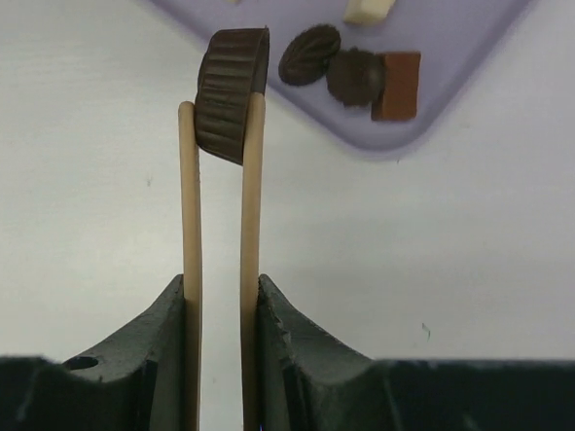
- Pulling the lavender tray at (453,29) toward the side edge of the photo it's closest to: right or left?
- right
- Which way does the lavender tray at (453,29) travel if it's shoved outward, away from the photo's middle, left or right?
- right
